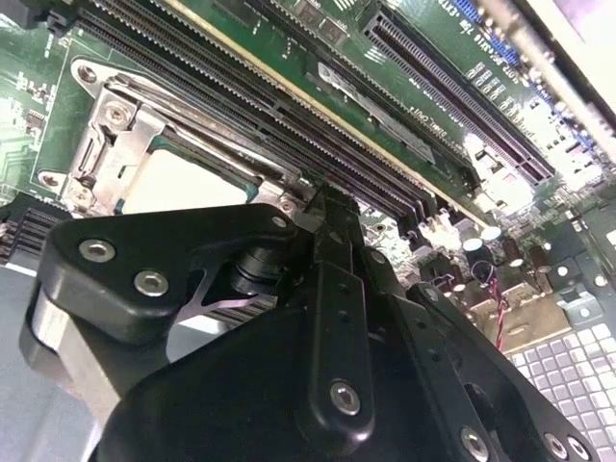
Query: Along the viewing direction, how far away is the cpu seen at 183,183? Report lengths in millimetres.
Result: 146 millimetres
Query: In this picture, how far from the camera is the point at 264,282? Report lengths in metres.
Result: 0.115 metres
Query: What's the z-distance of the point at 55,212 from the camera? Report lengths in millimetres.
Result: 168 millimetres
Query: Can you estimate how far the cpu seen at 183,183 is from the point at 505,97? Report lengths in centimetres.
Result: 11.9 centimetres
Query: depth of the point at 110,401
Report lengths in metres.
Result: 0.064 metres
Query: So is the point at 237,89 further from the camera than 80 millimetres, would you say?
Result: yes
